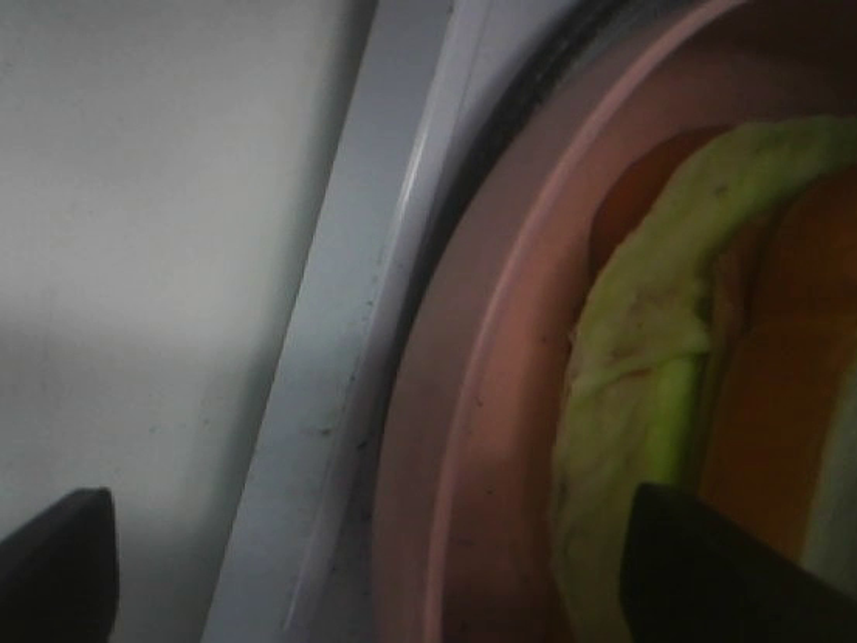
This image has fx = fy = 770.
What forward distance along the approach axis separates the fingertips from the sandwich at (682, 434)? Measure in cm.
roughly 4.2 centimetres
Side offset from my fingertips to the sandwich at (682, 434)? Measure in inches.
right by 2.6 inches
